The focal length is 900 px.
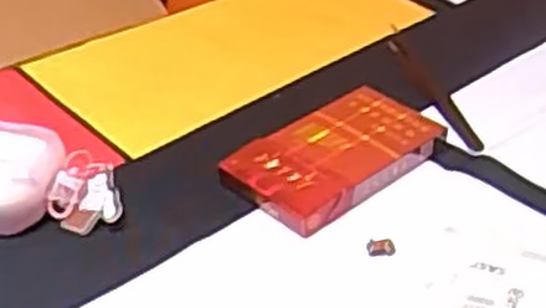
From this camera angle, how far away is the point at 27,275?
0.379 m

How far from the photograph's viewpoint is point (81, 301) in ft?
1.178

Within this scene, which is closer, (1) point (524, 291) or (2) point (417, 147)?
(1) point (524, 291)

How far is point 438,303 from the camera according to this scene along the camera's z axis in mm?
340

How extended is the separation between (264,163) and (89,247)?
0.280ft

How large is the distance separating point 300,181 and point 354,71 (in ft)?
0.467

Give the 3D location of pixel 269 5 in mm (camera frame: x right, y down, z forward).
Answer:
(-2, -96, 583)

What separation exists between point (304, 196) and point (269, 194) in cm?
1.6

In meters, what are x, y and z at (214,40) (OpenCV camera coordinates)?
(-0.035, -0.068, 0.542)

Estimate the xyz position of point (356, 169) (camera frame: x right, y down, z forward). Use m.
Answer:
(0.038, 0.007, 0.410)

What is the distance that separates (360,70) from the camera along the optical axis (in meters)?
0.527

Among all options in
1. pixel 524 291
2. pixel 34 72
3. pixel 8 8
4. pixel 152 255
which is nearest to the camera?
pixel 524 291

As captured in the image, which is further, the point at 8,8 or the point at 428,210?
the point at 8,8

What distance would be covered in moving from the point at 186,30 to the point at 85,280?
0.221 metres

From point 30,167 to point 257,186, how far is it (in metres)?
0.097

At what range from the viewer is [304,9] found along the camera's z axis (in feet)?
1.839

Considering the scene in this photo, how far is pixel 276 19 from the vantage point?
556 mm

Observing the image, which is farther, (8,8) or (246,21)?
(8,8)

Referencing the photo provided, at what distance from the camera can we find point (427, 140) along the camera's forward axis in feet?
1.432

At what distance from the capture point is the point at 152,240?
0.391 m

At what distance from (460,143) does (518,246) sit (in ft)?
0.318

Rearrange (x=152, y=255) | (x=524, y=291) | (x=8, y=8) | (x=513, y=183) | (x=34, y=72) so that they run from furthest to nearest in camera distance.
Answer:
(x=8, y=8) > (x=34, y=72) > (x=513, y=183) > (x=152, y=255) > (x=524, y=291)

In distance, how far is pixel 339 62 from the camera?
0.522 metres
